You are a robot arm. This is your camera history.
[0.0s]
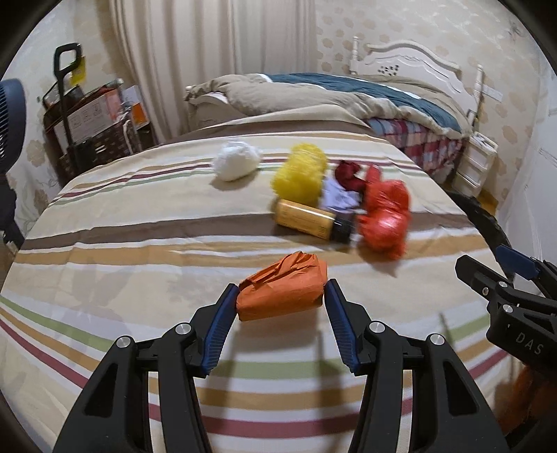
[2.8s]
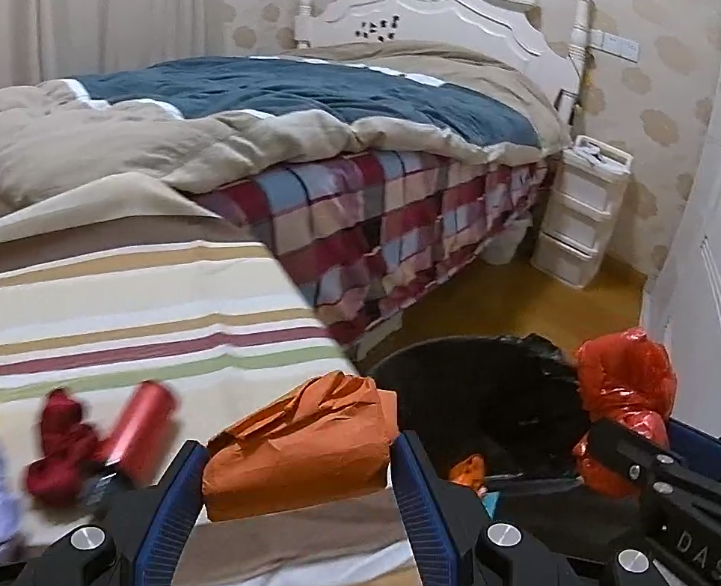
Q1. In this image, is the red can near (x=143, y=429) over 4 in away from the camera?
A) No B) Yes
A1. B

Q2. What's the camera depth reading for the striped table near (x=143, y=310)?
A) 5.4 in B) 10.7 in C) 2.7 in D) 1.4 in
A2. B

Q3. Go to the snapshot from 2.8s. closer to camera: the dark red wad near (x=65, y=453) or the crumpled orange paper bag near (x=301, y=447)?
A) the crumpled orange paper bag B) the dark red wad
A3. A

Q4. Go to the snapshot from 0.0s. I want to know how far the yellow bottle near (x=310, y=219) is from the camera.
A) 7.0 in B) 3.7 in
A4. A

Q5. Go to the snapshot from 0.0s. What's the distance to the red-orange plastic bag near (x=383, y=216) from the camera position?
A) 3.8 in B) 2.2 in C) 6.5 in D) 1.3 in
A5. C

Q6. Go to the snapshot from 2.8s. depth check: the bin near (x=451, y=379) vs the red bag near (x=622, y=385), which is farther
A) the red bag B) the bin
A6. B

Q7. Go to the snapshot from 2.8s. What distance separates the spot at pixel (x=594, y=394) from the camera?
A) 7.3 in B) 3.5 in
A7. A

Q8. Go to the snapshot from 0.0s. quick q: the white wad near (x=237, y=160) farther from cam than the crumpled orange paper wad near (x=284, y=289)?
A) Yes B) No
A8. A

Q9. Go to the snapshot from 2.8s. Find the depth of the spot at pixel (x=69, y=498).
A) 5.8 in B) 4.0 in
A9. A

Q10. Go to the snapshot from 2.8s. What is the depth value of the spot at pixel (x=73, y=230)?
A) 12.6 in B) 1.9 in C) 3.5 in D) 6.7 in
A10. A

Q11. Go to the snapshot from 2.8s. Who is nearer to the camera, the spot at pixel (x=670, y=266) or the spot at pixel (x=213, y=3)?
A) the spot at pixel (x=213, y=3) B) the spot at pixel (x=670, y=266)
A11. B

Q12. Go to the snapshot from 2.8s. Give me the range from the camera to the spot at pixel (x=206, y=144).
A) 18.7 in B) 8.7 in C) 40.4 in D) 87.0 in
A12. A

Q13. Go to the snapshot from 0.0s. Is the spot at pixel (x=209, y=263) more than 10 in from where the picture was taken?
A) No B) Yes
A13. A

